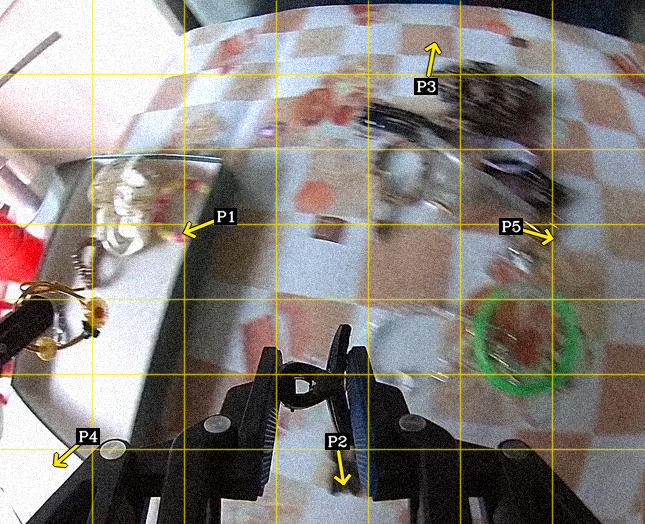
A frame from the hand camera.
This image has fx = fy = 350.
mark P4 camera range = 25.4 centimetres
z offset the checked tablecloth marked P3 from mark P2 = 10.9 centimetres
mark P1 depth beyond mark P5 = 7.3 centimetres
